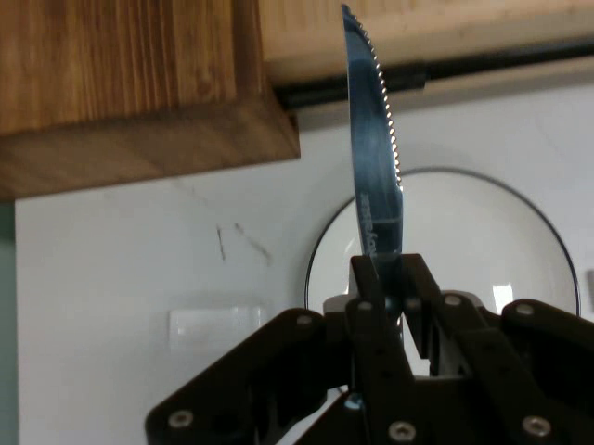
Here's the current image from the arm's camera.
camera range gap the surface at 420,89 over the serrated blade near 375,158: 0.194 metres.
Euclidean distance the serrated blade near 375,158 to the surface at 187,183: 0.297 metres.
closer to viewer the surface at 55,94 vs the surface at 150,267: The surface at 55,94.
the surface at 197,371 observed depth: 0.437 metres.
